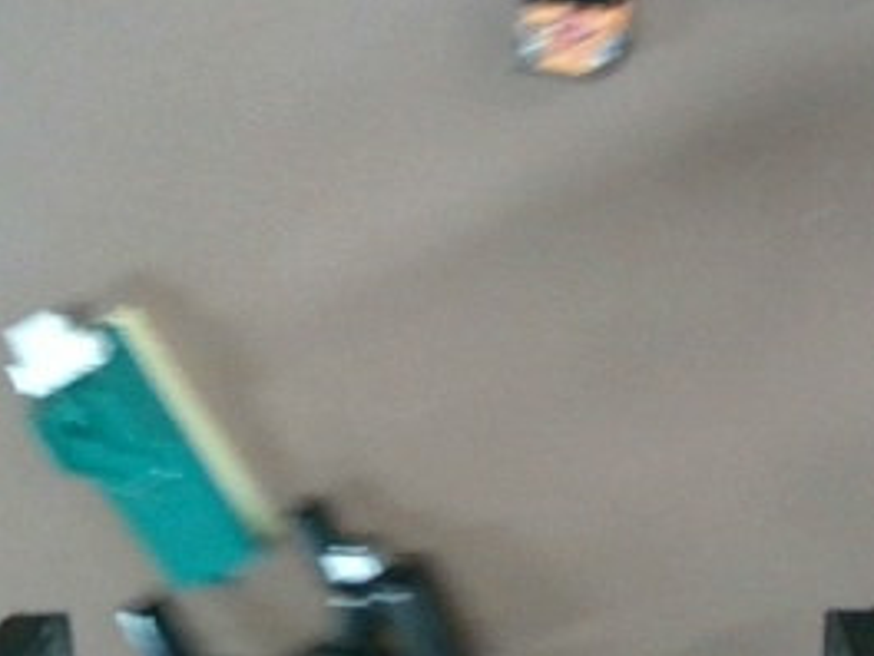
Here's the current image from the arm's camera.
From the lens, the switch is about 51.6 centimeters away.
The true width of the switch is 5.8 centimeters.
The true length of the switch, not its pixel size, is 13.4 centimeters.
